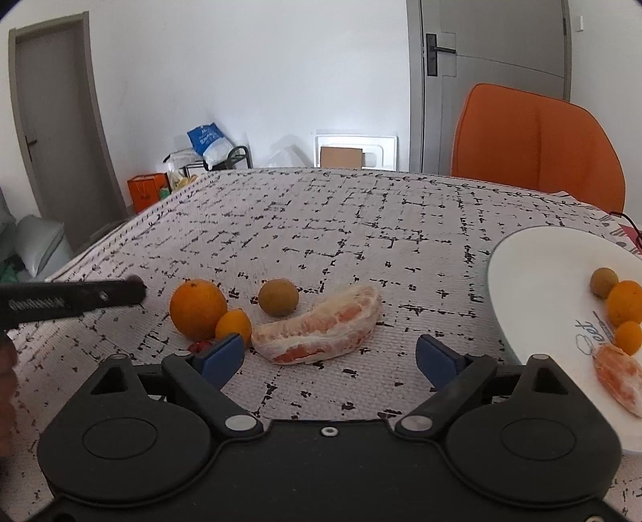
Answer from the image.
How far does the point at (265, 115) lie from the point of view of this shot, in centimetres?
=> Roughly 163.2 cm
How far is the white plate @ (534, 289) from me, looking through this camera, in centimetres?
=> Roughly 18.0 cm
In the actual world, the orange chair @ (537, 149) is how far from the white plate @ (534, 289), in centimetres?
=> Roughly 56.6 cm
How far away from the viewer does the orange chair @ (537, 149) sit, in centimetres?
=> Roughly 53.4 cm
